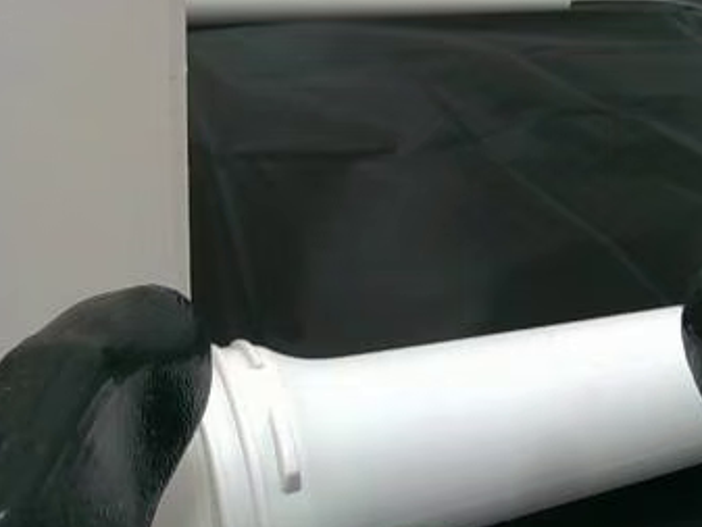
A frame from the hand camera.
**Question:** Which is nearer in depth, the surface at x=69, y=444 or the surface at x=215, y=450?
**Answer:** The surface at x=69, y=444.

**Question:** Find the depth of the surface at x=53, y=375.
**Answer:** 7.2 cm.

**Question:** Any idea how far the surface at x=53, y=375 is from the surface at x=69, y=444?
**Answer:** 0.8 cm.

